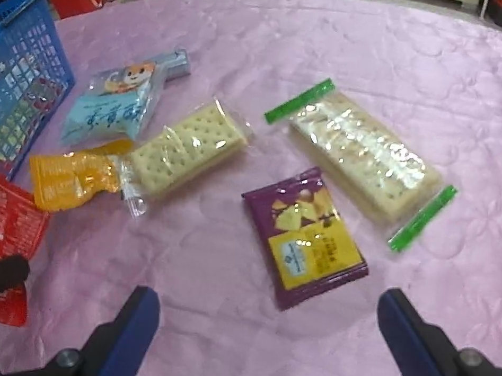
<question>If the picture were reflected across its vertical centre line, is the purple packet at [312, 253] then to the left or right of the orange packet at [70, 179]?</question>
<answer>left</answer>
<question>If someone pokes the right side of the purple packet at [312, 253] from the camera's perspective, does it slide farther or closer with respect to the orange packet at [70, 179]?</question>
<answer>closer</answer>
<question>Suppose a camera move to centre the red bag at [8, 224] is too large. Which side of centre will the red bag at [8, 224] end up on, right or left?</question>
<answer>right</answer>
